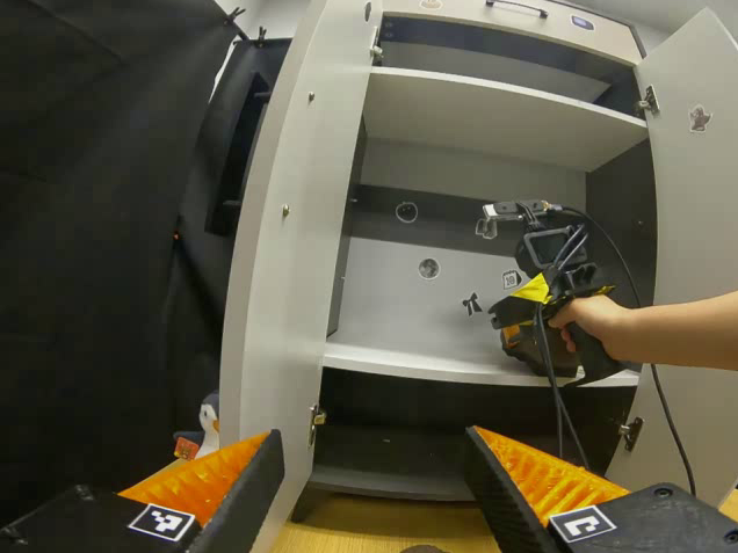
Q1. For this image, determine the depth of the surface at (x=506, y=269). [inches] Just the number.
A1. 27.7

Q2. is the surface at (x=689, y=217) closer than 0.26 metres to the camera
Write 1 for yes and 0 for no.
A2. 0

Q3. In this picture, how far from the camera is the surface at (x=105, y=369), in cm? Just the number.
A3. 65.2

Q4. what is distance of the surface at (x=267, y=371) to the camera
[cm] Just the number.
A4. 21.9

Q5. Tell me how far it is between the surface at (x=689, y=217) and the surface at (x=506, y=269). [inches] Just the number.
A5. 15.5

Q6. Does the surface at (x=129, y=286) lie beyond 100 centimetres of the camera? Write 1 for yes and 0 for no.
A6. 0

